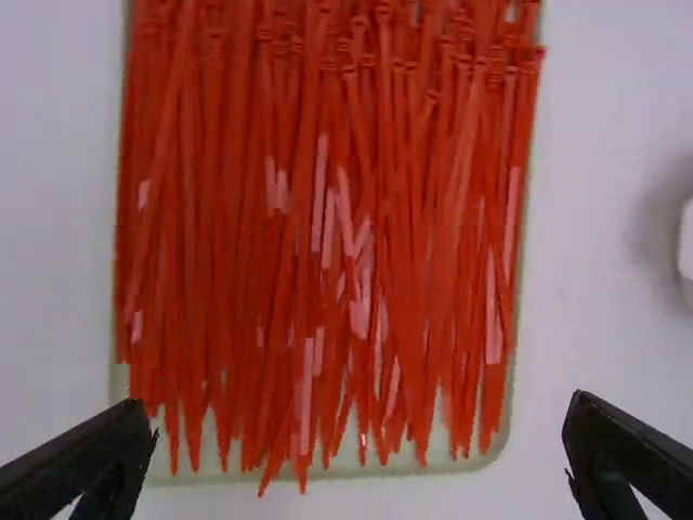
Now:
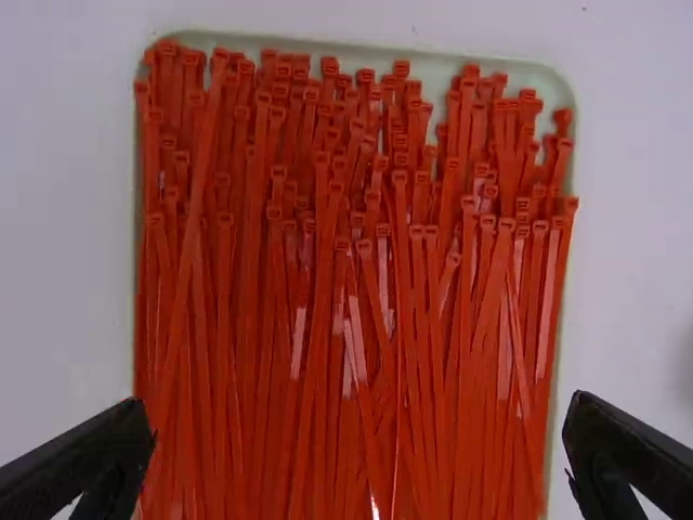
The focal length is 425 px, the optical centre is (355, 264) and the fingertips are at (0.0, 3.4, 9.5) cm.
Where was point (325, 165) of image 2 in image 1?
out of view
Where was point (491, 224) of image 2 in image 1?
[467, 66]
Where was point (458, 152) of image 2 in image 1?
out of view
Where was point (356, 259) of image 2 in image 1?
[341, 85]
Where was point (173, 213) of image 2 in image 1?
[165, 23]
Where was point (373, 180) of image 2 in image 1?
[358, 8]
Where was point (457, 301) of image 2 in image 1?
[435, 139]
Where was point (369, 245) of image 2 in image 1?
[354, 72]
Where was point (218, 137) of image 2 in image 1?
out of view
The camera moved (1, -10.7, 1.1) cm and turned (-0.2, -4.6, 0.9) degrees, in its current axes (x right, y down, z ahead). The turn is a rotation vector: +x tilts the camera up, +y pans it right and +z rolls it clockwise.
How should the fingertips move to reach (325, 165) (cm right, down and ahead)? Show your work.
Same point in image 1: out of view, so can't triangulate
Depth ≈ 23.9 cm
Right of the camera = (x − centre x) × depth ÷ focal length = (325 − 355) × 23.9 ÷ 425 = -1.7 cm
Down from the camera = (y − centre y) × depth ÷ focal length = (165 − 264) × 23.9 ÷ 425 = -5.6 cm
Offset = (right, down, depth) − fingertips = (-1.7, -5.6, 23.9) − (0.0, 3.4, 9.5) = (-1.7, -9.0, 14.4) cm
Between the fingers? no
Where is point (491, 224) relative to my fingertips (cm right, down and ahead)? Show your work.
Same point in image 1: (467, 66)
Lens distortion: small
Corrected for the turn = (467, 66) rotated by (0.2, 4.6, -0.9) degrees = (501, 57)
Disparity in y = 57 − 224 = -167 px
Pixels from centre = 57 − 264 = -207 px
Depth = (focal length × move down − pixels from centre × move ahead) ÷ disparity = (425 × (-10.7) − (-207) × 1.1) ÷ (-167) = (-4547.5 − (-227.7)) ÷ (-167) = -4319.8 ÷ (-167) = 25.9 cm
Right of the camera = (x − centre x) × depth ÷ focal length = (491 − 355) × 25.9 ÷ 425 = 8.3 cm
Down from the camera = (y − centre y) × depth ÷ focal length = (224 − 264) × 25.9 ÷ 425 = -2.4 cm
Offset = (right, down, depth) − fingertips = (8.3, -2.4, 25.9) − (0.0, 3.4, 9.5) = (8.3, -5.8, 16.4) cm
Between the fingers? no
